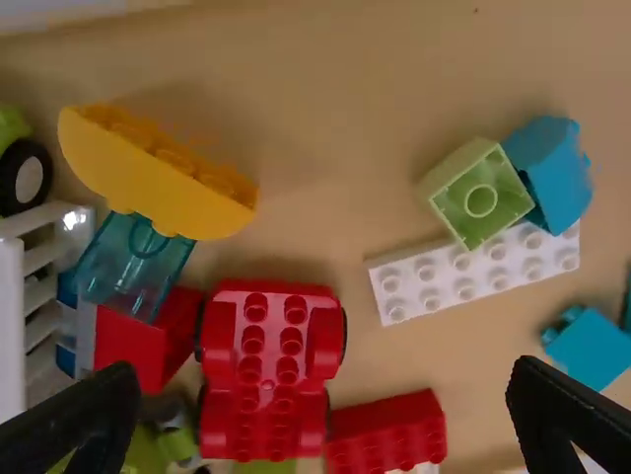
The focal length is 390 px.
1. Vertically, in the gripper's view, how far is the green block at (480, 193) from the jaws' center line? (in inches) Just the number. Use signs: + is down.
-0.9
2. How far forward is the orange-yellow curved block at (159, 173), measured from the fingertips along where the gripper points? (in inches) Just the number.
2.0
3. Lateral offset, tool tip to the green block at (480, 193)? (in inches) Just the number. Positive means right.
+2.4
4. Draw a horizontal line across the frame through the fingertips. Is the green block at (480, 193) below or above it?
above
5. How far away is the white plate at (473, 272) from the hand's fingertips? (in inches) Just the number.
4.2
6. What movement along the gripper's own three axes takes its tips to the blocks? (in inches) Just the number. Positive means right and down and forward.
[-0.1, +3.1, +2.2]
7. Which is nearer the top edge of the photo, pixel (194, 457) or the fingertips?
the fingertips
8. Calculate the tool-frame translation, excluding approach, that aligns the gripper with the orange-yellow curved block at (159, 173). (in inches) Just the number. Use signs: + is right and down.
[-2.1, -1.5]
